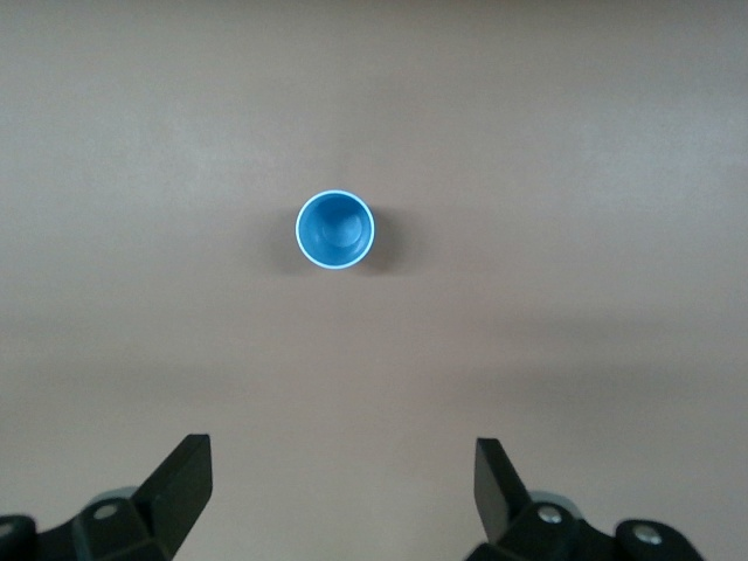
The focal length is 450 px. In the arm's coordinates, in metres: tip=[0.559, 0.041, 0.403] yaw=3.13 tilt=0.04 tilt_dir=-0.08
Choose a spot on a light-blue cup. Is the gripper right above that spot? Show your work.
Light-blue cup: at (336, 221)
Going straight down, the gripper lands at: (378, 293)
Gap right in the picture ~ -0.050 m
Gap up in the picture ~ 0.089 m
Picture right, in the arm's axes = (cos(yaw), sin(yaw)) = (cos(3.13), sin(3.13)) = (-1.000, 0.012)
Picture up, in the arm's axes = (-sin(yaw), cos(yaw)) = (-0.012, -1.000)
Move = gap right * picture right + gap up * picture up = -0.050 * (-1.000, 0.012) + 0.089 * (-0.012, -1.000) = (0.049, -0.090) m
New position = tip + move = (0.559, 0.041) + (0.049, -0.090) = (0.608, -0.049) m
Distance to move = sqrt(0.049**2 + (-0.090)**2) = 0.102 m
Lined up (within 0.02 m)? 0.102 >= 0.02, so no
